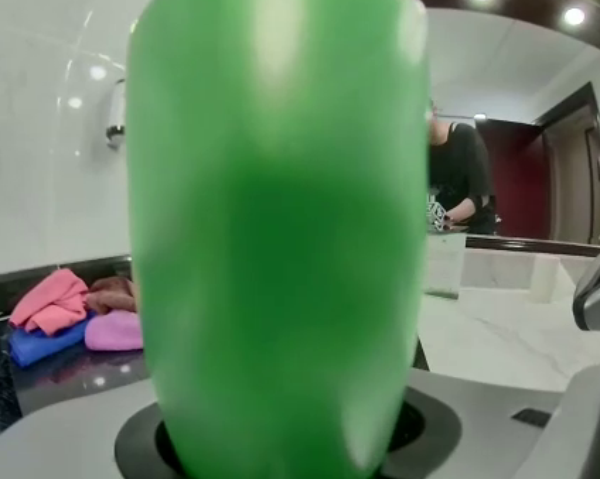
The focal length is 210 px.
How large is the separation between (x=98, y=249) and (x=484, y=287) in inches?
34.12

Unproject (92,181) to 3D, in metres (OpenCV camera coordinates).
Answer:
(-0.375, -0.113, 0.286)

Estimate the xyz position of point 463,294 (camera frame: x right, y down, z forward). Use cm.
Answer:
(38.0, 12.2, 42.0)

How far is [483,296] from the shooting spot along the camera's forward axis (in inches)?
15.88

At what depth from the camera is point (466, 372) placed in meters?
0.18

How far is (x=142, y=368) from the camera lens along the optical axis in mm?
173

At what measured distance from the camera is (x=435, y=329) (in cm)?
28.1

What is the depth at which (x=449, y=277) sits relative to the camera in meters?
0.41

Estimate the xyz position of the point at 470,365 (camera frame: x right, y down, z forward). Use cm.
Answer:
(20.4, 14.5, 19.1)

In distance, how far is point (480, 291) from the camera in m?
0.43

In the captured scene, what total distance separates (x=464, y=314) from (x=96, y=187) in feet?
2.35

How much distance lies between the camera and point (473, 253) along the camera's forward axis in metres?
0.44

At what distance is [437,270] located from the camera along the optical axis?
1.408 feet

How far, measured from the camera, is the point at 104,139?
11.63 inches
